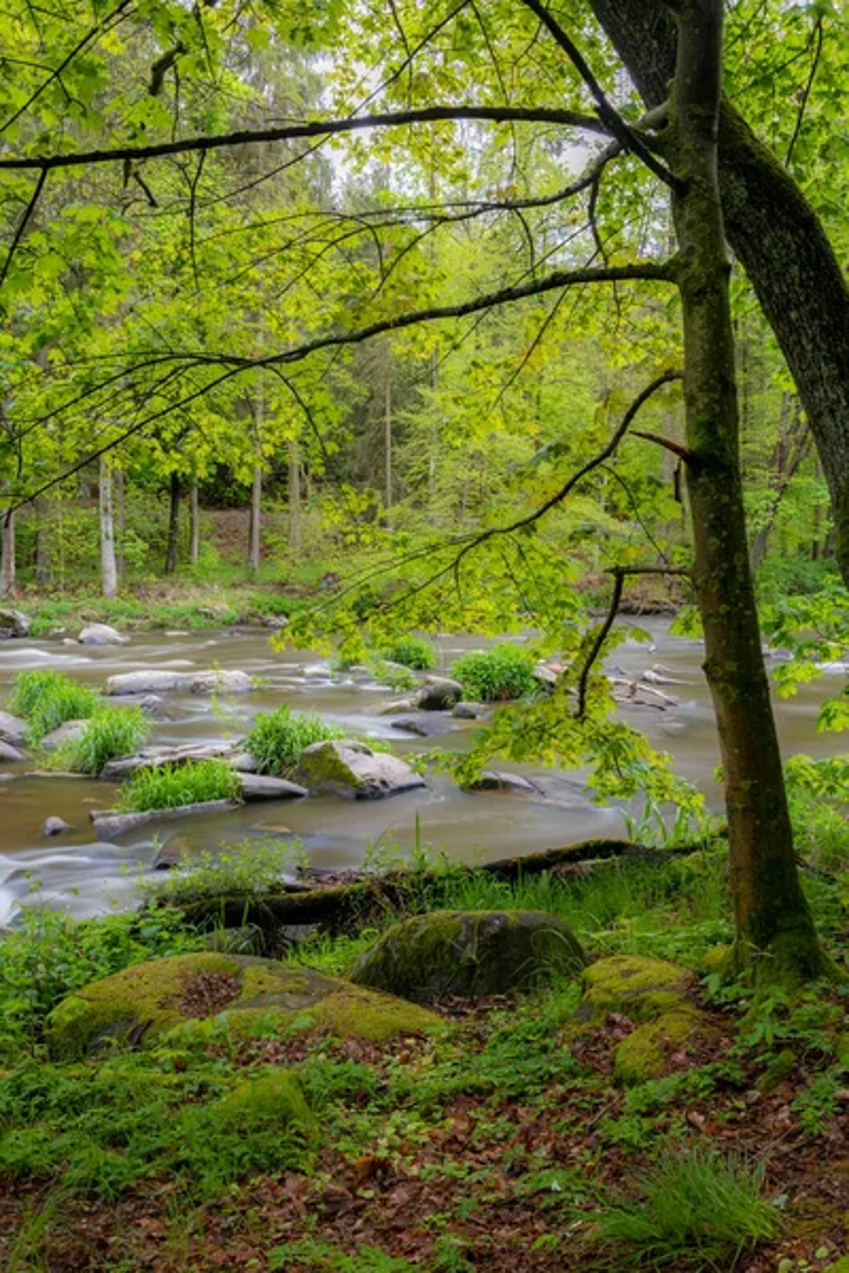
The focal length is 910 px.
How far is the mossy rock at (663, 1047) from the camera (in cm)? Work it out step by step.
Opposite edges: (690, 1009), (617, 1082)
Real size ≈ 36.8 cm
Size in the image = sqrt((690 - 617)^2 + (1082 - 1009)^2) = 103 px
Depth = focal length * real size / size in the image = 910 * 36.8 / 103 = 325.1 cm
